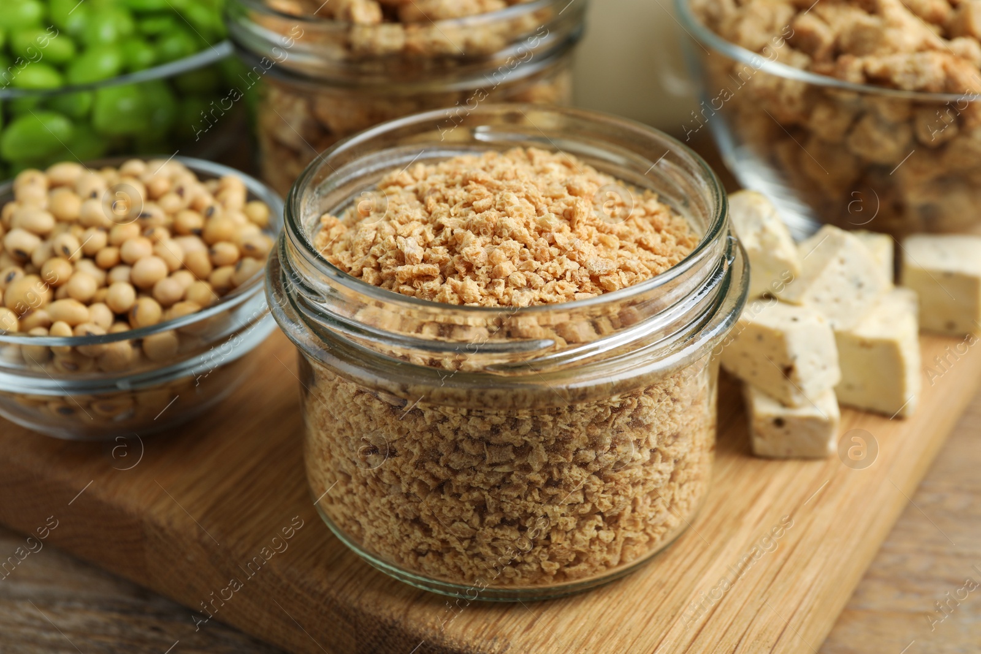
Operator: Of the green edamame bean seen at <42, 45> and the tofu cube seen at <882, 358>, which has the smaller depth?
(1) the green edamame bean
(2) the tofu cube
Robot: 2
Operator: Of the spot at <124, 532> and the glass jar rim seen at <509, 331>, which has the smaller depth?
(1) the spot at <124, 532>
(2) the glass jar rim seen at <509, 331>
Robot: 2
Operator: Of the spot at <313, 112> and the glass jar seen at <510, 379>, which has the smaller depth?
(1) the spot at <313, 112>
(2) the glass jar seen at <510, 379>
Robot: 2
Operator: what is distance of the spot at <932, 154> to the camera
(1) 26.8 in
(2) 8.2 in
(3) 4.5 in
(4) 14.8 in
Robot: 4
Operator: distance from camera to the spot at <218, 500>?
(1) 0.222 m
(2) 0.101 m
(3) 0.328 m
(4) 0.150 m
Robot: 3
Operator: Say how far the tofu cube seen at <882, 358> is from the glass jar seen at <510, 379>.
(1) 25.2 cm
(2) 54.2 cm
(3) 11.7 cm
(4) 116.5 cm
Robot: 3
